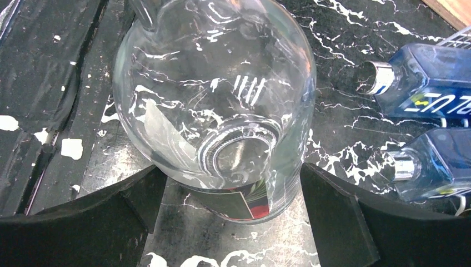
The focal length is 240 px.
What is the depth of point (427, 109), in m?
0.26
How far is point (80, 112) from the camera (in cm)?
22.4
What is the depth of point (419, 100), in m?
0.24
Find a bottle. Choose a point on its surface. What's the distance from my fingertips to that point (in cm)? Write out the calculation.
Where the fingertips would meet: pixel (232, 166), depth ~ 14.9 cm
Bottle: pixel (417, 84), depth ~ 23.0 cm
Ahead = object depth - fingertip depth = 23.0 - 14.9 = 8.1 cm
Right of the fingertips ~ 17.8 cm
Down from the fingertips ~ -6.8 cm
Total distance = sqrt(ahead**2 + right**2 + down**2) = sqrt(8.1**2 + 17.8**2 + (-6.8)**2) = 20.7 cm
